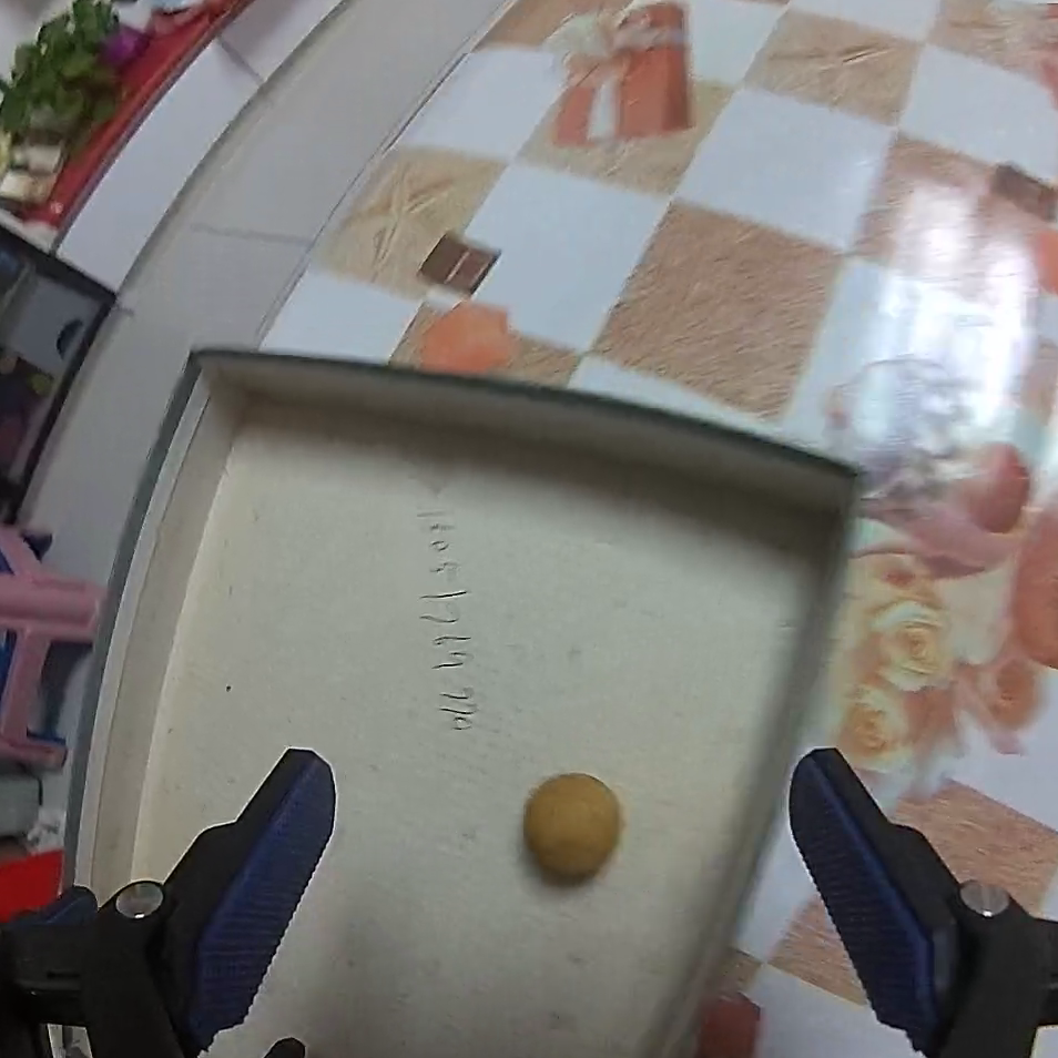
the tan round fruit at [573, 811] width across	2 cm
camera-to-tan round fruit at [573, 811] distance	15 cm
